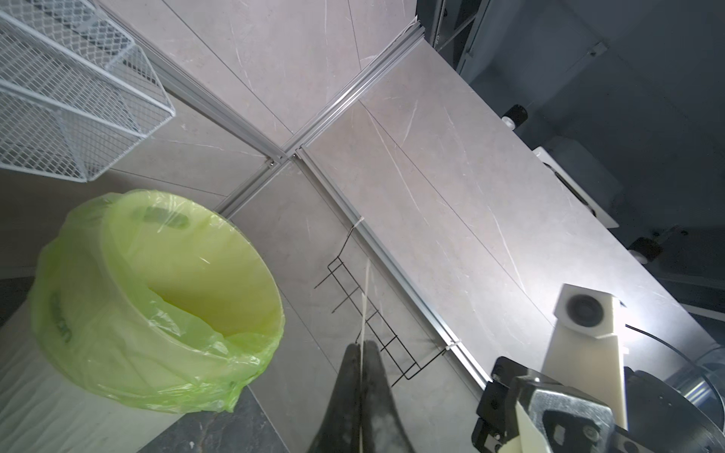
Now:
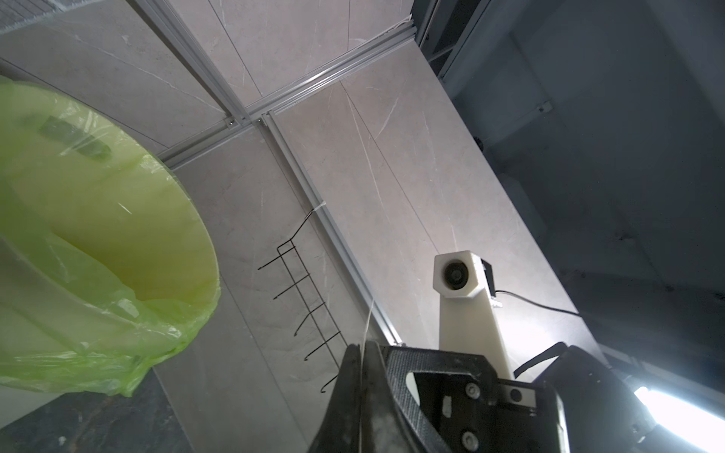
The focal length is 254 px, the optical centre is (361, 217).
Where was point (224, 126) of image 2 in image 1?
[266, 168]
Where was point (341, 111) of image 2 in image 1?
[364, 128]
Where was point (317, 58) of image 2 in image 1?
[334, 86]
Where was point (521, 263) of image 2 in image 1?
[581, 242]
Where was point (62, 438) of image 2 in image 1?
[192, 443]
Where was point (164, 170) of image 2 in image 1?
[227, 224]
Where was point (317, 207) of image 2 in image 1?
[357, 223]
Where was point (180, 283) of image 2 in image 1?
[253, 314]
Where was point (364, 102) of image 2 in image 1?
[384, 114]
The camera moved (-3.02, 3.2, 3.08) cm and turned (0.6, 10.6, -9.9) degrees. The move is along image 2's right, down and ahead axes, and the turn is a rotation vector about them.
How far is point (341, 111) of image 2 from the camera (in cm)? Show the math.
In image 1: (364, 128)
Lens distortion: small, but non-square pixels can throw off triangulation
Depth by eye ≈ 70.2 cm
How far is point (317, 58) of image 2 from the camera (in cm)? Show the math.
In image 1: (334, 86)
Lens distortion: small, but non-square pixels can throw off triangulation
Depth by eye ≈ 63.8 cm
